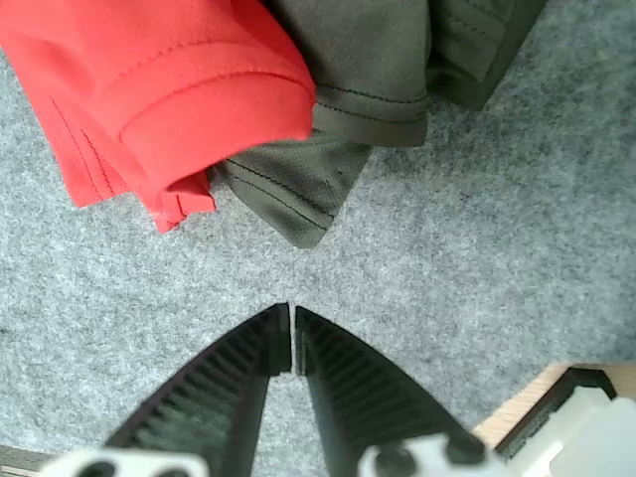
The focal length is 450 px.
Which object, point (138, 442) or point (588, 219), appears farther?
point (588, 219)

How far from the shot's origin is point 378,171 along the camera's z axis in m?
0.177

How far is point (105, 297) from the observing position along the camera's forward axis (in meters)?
0.221

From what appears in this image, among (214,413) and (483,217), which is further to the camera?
(483,217)

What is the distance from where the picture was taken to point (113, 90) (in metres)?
0.105

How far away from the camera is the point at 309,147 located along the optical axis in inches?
6.66

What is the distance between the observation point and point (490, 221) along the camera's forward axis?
17.3cm

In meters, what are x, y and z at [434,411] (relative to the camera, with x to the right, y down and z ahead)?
(0.023, 0.034, 0.089)

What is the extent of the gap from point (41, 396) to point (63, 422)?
0.019 meters

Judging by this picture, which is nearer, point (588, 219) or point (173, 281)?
point (588, 219)

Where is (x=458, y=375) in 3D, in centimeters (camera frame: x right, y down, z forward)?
(6.1, 5.8, 19.3)

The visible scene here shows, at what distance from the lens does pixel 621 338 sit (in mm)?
174

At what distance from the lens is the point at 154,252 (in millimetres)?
209

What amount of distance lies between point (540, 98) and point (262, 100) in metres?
0.104

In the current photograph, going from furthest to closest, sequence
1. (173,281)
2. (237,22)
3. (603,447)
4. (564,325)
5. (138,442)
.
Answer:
1. (173,281)
2. (564,325)
3. (603,447)
4. (237,22)
5. (138,442)

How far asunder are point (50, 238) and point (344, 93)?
0.543 ft

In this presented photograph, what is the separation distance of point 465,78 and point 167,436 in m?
0.132

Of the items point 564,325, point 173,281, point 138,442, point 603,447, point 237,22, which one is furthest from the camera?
point 173,281

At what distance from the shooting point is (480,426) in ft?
0.659

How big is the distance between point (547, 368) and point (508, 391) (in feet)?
0.069

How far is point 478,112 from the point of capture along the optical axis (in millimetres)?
164

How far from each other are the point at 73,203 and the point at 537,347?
0.213 metres

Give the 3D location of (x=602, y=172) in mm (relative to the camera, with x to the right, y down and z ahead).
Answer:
(102, -24, 161)
